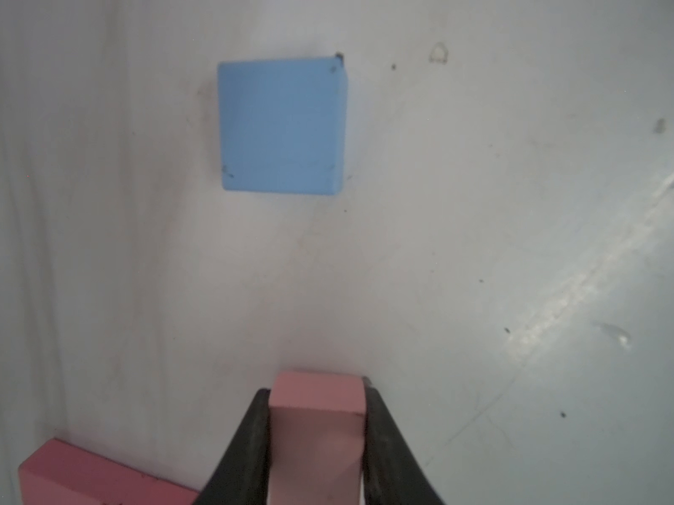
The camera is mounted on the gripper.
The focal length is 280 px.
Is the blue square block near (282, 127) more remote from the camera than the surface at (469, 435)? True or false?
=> false
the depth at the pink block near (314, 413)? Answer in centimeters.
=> 8.2
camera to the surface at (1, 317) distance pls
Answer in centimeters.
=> 11.6
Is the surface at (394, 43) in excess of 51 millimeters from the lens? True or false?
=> true
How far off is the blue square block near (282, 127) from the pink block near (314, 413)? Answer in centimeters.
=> 7.3
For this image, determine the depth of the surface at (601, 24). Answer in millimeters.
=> 66
